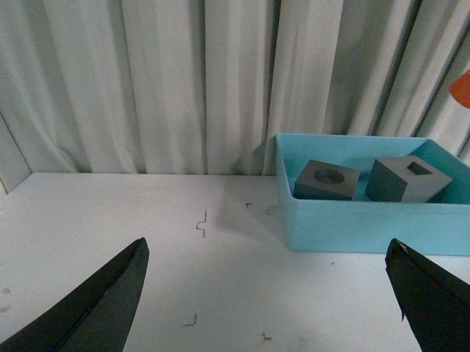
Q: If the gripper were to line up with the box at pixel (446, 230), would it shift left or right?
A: Right, I think.
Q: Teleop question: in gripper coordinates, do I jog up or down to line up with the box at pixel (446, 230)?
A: It's down.
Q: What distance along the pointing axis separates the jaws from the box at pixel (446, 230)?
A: Approximately 253 mm.
